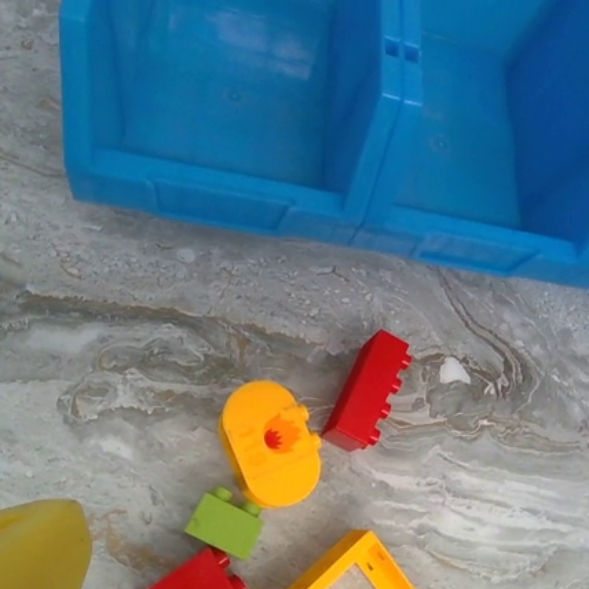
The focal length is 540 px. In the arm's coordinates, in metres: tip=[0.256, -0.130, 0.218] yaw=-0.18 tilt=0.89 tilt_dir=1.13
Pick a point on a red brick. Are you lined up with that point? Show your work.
Red brick: pixel (365, 390)
Where the gripper would land, going straight down: (238, 544)
Error right in the picture ≈ 0.061 m
Error up in the picture ≈ 0.077 m
Picture right, in the arm's axes = (cos(yaw), sin(yaw)) = (cos(-0.18), sin(-0.18)) = (0.984, -0.179)
Picture up, in the arm's axes = (-sin(yaw), cos(yaw)) = (0.179, 0.984)
Move = error right × picture right + error up × picture up = 0.061 × (0.984, -0.179) + 0.077 × (0.179, 0.984) = (0.074, 0.065) m
Target = tip + move = (0.256, -0.130) + (0.074, 0.065) = (0.330, -0.065) m
Length of the move = √(0.074² + 0.065²) = 0.098 m
Lined up (within 0.02 m)? 0.098 ≥ 0.02, so no
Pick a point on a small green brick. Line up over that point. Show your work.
Small green brick: pixel (223, 522)
Where the gripper would land, going straight down: (238, 544)
Error right in the picture ≈ -0.008 m
Error up in the picture ≈ 0.010 m
Picture right, in the arm's axes = (cos(yaw), sin(yaw)) = (cos(-0.18), sin(-0.18)) = (0.984, -0.179)
Picture up, in the arm's axes = (-sin(yaw), cos(yaw)) = (0.179, 0.984)
Move = error right × picture right + error up × picture up = -0.008 × (0.984, -0.179) + 0.010 × (0.179, 0.984) = (-0.006, 0.011) m
Target = tip + move = (0.256, -0.130) + (-0.006, 0.011) = (0.250, -0.119) m
Length of the move = √((-0.006)² + 0.011²) = 0.013 m
Lined up already (within 0.02 m)? 0.013 < 0.02, so yes
